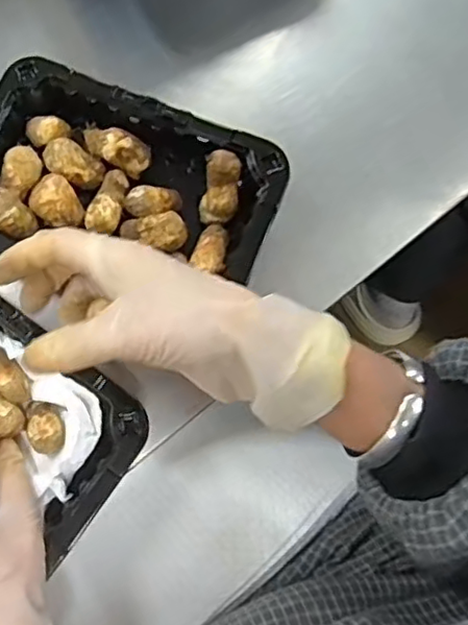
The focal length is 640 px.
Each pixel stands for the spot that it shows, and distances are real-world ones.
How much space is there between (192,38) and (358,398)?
301 millimetres

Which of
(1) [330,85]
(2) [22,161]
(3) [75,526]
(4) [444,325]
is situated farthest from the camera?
(4) [444,325]

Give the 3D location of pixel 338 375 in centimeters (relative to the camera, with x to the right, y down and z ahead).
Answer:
(4.2, 2.6, 29.0)

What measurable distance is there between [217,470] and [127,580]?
0.090 meters

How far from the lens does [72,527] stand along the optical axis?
34.5 centimetres

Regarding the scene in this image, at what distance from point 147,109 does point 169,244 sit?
85mm

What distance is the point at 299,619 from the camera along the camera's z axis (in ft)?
1.231

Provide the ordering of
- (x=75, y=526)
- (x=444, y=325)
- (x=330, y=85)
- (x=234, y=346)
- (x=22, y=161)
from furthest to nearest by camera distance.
(x=444, y=325) > (x=330, y=85) > (x=22, y=161) > (x=75, y=526) > (x=234, y=346)

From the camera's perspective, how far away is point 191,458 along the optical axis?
422mm

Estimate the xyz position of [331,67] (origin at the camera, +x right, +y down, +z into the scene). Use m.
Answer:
(0.063, -0.165, 0.443)

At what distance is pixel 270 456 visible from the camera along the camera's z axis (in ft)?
1.445

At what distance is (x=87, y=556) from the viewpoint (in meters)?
0.408

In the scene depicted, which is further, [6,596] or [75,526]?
[75,526]

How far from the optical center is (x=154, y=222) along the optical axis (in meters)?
0.385

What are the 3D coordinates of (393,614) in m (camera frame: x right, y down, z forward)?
(0.083, 0.163, 0.378)

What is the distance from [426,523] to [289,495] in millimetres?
125

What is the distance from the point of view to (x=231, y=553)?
0.413 metres

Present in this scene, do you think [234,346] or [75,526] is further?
[75,526]

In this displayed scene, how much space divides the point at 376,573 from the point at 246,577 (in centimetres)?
7.7

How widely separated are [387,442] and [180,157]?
21.5cm

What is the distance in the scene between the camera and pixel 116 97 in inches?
15.12

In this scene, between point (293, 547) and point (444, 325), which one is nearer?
point (293, 547)

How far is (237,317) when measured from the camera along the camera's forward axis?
28.1cm
